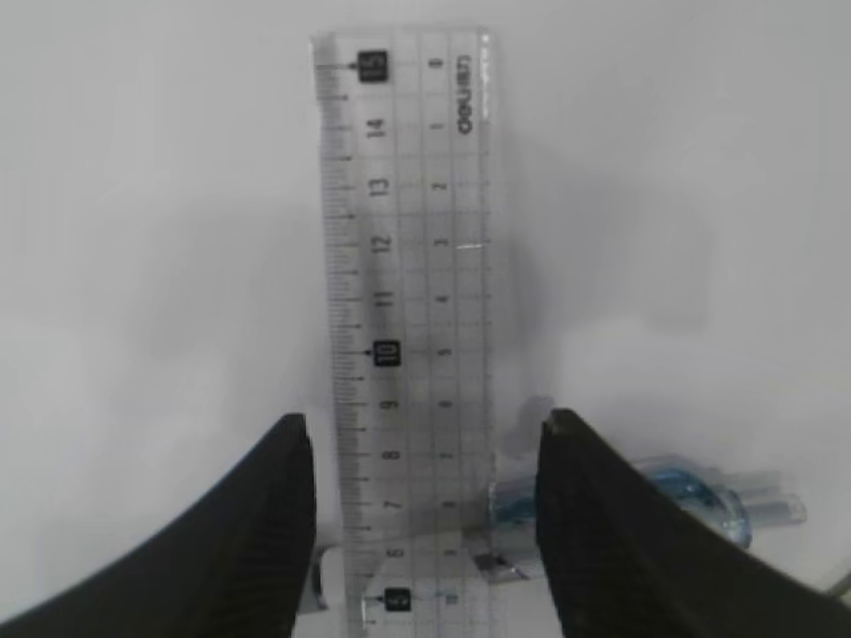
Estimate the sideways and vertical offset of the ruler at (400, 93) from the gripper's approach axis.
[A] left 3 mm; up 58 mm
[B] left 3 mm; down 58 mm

[A] left 3 mm; up 58 mm

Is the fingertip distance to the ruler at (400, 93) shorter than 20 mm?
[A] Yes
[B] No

[B] No

